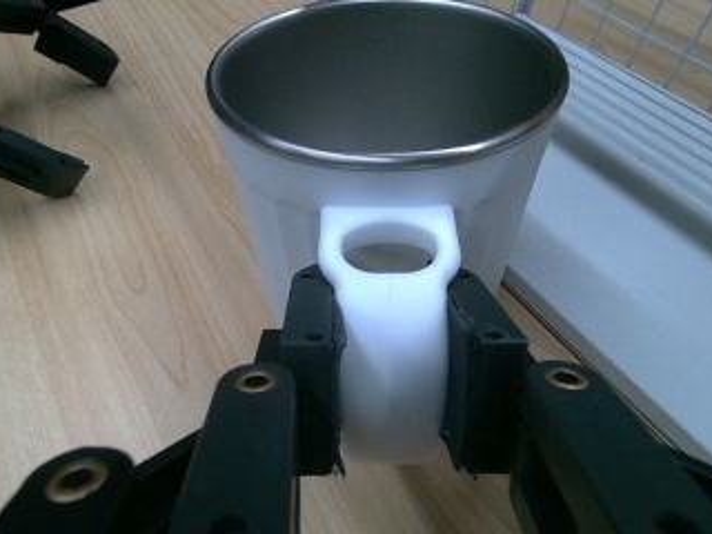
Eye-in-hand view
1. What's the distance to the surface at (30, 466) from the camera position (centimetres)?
The camera is 16.0 centimetres from the surface at (30, 466).
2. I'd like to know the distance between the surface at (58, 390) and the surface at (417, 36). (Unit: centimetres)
Somewhere around 17.4 centimetres.
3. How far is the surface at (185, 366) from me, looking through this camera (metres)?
Estimated at 0.183 metres.
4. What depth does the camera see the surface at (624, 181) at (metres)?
Maybe 0.224 metres.
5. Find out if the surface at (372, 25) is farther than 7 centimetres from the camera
Yes
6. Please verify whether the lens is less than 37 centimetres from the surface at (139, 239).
Yes
